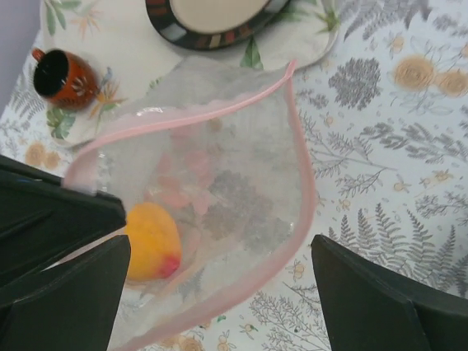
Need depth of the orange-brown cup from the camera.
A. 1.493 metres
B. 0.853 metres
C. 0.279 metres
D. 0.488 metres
D. 0.488 metres
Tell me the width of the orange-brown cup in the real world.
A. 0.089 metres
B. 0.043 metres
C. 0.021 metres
A. 0.089 metres
